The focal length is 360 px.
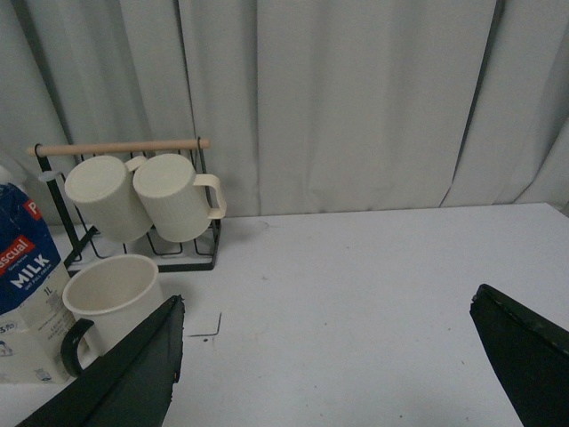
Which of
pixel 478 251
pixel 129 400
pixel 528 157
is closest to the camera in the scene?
pixel 129 400

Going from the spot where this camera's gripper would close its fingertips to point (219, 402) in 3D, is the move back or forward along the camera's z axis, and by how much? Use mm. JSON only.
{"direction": "forward", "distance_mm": 248}

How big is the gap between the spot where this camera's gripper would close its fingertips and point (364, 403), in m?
0.300

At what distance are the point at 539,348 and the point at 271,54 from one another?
47.9 cm

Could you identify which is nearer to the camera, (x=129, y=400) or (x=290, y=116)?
(x=129, y=400)

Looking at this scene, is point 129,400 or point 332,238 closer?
point 129,400

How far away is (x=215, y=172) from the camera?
58.8 centimetres

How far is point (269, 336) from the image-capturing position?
16.41 inches

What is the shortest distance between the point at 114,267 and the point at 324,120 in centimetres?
35.7

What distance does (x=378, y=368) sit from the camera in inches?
14.87

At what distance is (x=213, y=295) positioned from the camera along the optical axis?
1.572ft

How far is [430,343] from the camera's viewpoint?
404 mm

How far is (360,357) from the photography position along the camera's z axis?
0.390 m

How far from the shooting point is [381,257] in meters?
0.546

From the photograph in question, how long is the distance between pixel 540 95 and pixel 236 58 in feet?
1.487

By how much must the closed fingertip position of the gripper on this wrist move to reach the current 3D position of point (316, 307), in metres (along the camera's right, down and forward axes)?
(0.033, 0.093, 0.356)

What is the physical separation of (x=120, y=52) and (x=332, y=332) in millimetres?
463

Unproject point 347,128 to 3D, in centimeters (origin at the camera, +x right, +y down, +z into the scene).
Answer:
(9.7, -13.9, 55.3)

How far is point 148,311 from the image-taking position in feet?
1.256

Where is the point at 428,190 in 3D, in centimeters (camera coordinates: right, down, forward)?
(26.0, -4.9, 63.7)

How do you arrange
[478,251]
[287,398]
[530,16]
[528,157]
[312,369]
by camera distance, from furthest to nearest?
[528,157]
[478,251]
[530,16]
[312,369]
[287,398]

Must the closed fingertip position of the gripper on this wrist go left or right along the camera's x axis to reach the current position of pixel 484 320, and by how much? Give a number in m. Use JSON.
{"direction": "right", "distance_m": 0.046}

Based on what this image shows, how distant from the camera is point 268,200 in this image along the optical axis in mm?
635

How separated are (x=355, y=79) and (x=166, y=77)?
26.7 centimetres

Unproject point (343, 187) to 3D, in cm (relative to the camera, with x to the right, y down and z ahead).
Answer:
(10.3, -5.4, 62.5)

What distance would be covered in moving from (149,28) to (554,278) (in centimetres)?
64.8
